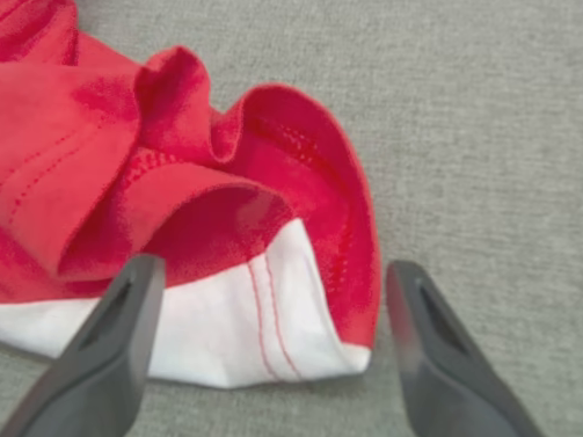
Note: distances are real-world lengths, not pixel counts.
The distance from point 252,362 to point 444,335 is 4 cm.
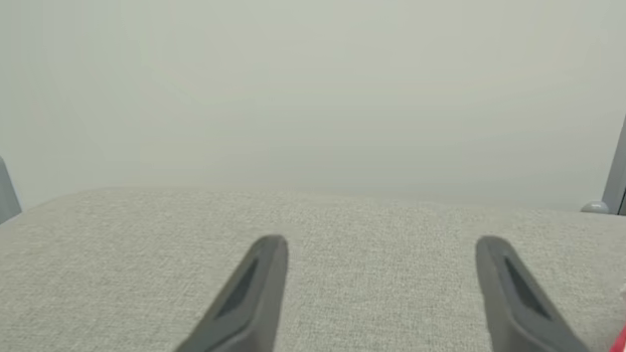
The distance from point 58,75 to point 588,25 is 77 cm.
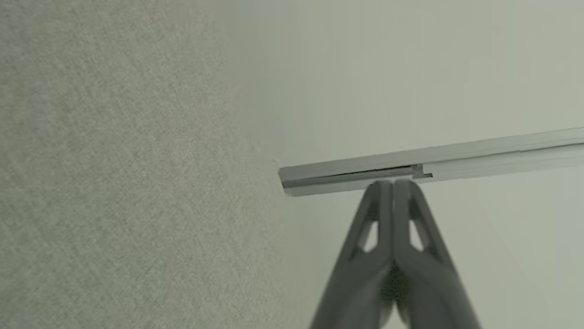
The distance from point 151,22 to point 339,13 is 43 cm.
